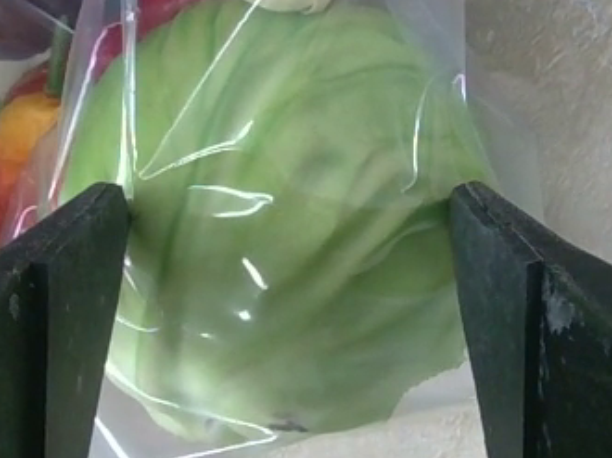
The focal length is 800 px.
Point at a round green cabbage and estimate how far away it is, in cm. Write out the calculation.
Position in the image: (288, 149)
Opposite edges: (255, 10), (304, 430)
Size in the image = √((304 − 255)² + (430 − 10)²) = 423 px
Physical size ≈ 7.8 cm
Distance from the camera = focal length × physical size ÷ size in the image = 800 × 7.8 ÷ 423 = 14.8 cm
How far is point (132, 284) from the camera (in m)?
0.146
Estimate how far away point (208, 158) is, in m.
0.142
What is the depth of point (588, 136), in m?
0.192
